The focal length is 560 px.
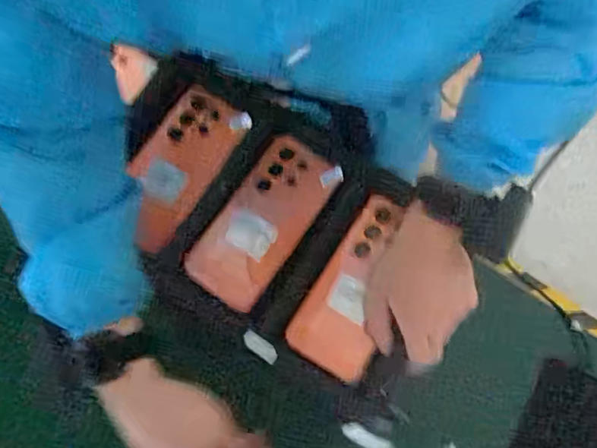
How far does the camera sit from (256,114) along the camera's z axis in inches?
22.52

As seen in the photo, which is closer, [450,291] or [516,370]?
[450,291]

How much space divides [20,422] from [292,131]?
21.84 inches

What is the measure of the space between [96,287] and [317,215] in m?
0.23

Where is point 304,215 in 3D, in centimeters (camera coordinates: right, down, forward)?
(0.6, -0.9, 56.0)

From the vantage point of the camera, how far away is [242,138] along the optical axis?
58.0 cm

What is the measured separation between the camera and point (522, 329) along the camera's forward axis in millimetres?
670

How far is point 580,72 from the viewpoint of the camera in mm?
410

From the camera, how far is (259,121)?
571 millimetres

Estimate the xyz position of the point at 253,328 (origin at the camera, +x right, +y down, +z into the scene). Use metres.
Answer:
(-0.042, 0.098, 0.525)

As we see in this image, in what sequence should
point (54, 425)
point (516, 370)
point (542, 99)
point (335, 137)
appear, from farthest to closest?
point (54, 425)
point (516, 370)
point (335, 137)
point (542, 99)

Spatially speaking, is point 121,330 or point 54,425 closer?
point 121,330

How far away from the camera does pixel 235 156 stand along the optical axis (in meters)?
0.58

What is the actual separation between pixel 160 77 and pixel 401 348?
35.8 centimetres

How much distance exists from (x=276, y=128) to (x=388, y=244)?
0.16 metres

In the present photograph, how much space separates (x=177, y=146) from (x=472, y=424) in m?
0.46

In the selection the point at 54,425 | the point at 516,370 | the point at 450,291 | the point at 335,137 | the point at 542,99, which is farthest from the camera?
the point at 54,425

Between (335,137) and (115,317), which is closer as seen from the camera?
(115,317)

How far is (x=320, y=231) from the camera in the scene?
0.56m

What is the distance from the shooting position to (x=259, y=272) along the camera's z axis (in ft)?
1.78

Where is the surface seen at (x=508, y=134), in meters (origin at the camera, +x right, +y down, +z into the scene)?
(0.167, -0.071, 0.447)

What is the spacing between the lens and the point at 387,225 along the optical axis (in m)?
0.55

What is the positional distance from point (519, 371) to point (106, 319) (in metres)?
0.48
